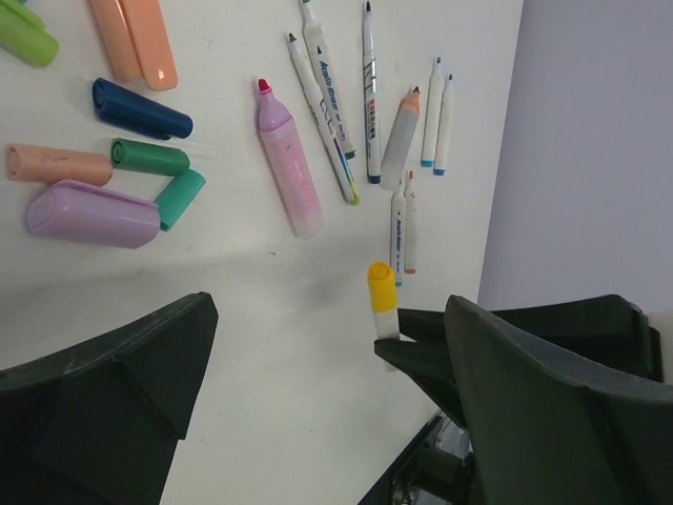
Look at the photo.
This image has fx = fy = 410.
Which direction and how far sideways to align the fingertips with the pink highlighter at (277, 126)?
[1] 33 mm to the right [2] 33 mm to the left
2
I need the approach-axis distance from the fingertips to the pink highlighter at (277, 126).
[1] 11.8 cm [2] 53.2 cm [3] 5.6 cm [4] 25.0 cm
1
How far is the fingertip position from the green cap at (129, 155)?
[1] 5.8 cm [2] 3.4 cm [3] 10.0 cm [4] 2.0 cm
3
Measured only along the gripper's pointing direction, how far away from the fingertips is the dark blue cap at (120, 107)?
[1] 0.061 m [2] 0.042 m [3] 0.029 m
1
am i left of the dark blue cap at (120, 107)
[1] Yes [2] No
2
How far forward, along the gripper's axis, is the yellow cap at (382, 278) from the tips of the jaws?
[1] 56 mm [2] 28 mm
2
